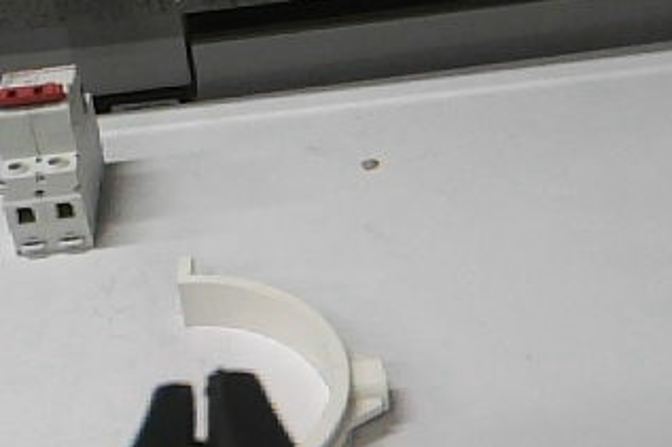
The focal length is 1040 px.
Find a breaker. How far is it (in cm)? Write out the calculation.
Location: (45, 130)
Endpoints: (38, 71), (60, 250)
Span in the image = √((60 - 38)² + (250 - 71)²) = 180 px
True span ≈ 8.1 cm
Distance from the camera = focal length × true span / span in the image = 1040 × 8.1 / 180 = 46.8 cm
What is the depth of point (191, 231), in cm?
47.2
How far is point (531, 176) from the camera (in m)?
0.474
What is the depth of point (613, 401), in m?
0.347
